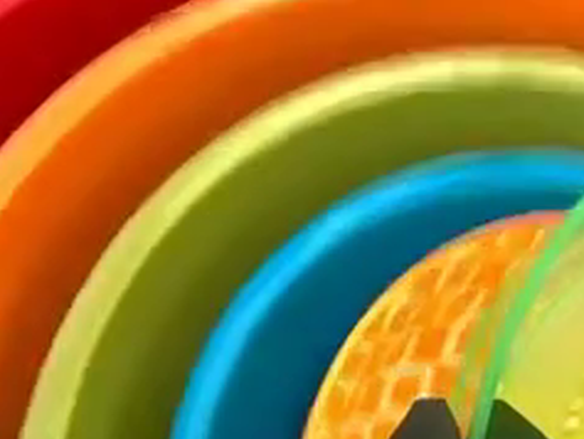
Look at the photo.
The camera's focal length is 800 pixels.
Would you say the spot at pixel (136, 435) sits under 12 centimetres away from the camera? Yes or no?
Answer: No.
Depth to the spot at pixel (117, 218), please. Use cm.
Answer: 18.3 centimetres.
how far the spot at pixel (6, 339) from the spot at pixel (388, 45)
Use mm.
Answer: 116 millimetres.
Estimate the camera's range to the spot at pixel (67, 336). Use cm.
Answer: 16.4 centimetres.
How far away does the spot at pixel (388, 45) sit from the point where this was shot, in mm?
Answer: 209 millimetres.
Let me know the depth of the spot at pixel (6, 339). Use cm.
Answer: 16.6 centimetres.
